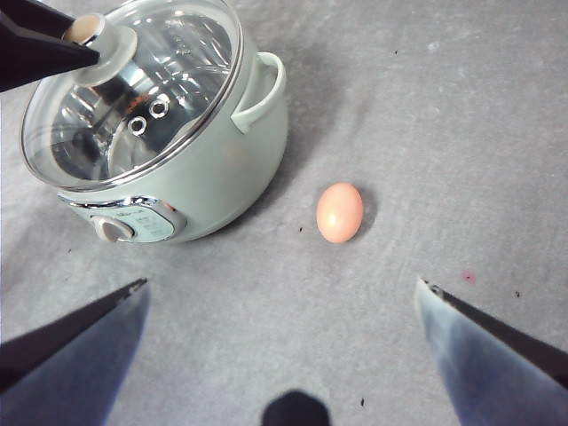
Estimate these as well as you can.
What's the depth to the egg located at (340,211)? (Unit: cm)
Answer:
35.4 centimeters
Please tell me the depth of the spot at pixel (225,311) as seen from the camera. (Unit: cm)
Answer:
38.9 centimeters
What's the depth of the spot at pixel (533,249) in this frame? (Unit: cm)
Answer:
32.1 centimeters
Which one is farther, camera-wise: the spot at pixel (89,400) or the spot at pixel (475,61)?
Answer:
the spot at pixel (475,61)
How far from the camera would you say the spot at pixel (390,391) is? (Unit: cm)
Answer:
31.2 centimeters
